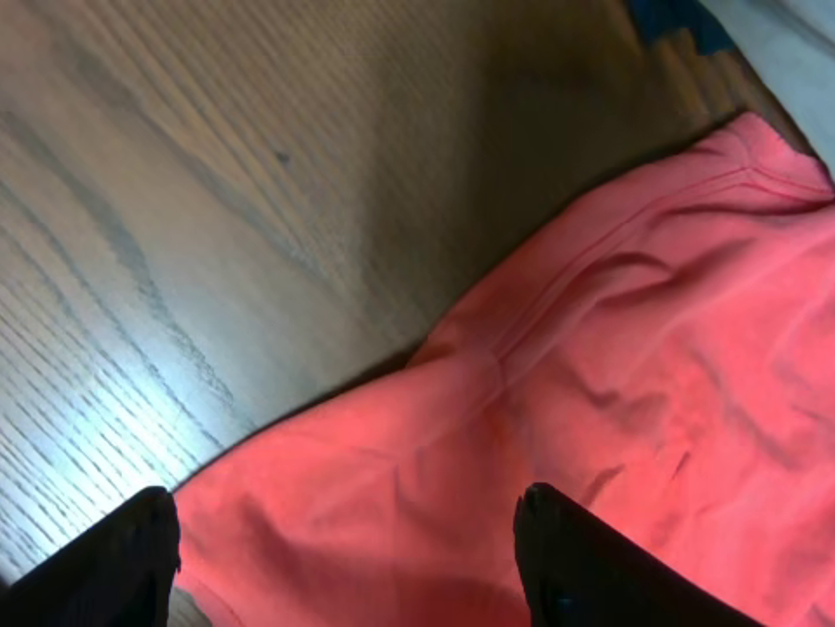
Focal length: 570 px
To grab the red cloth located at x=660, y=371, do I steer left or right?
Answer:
Pretty sure it's right.
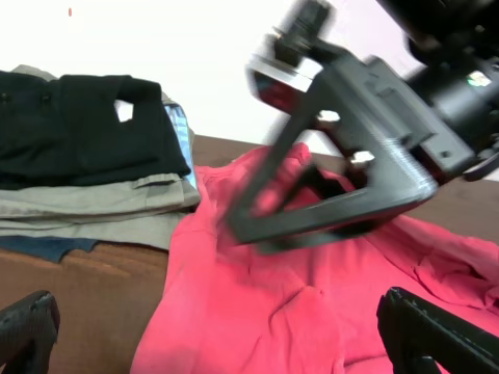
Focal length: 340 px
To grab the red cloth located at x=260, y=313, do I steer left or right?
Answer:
Pretty sure it's right.
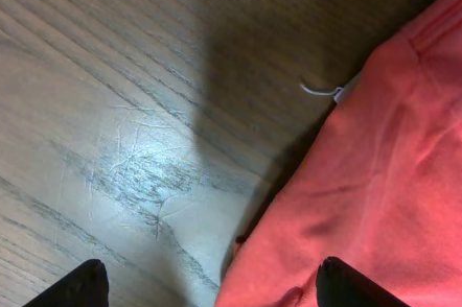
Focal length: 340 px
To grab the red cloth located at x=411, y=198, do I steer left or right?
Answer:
Pretty sure it's right.
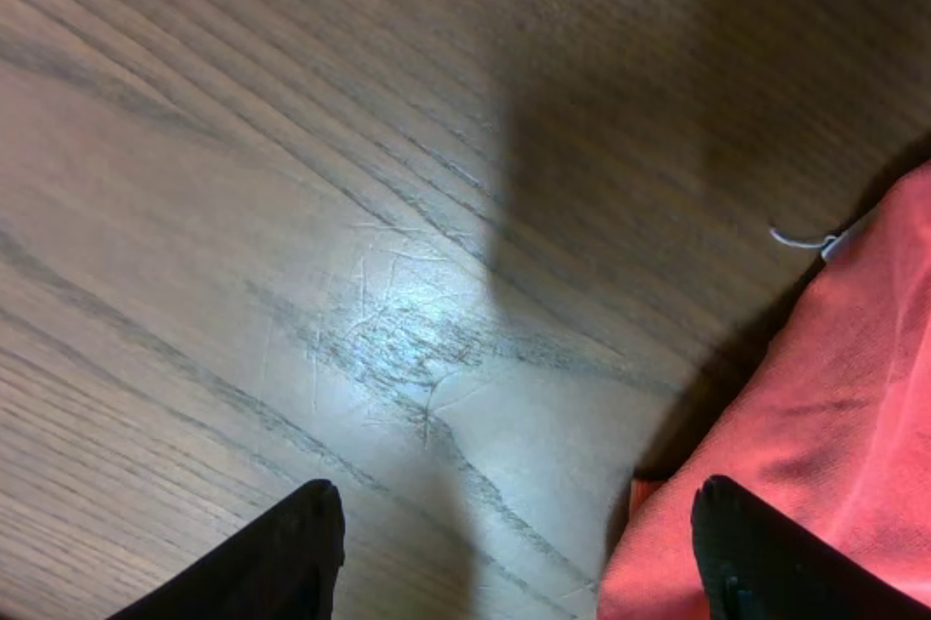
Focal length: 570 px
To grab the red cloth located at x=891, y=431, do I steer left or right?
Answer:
Pretty sure it's right.
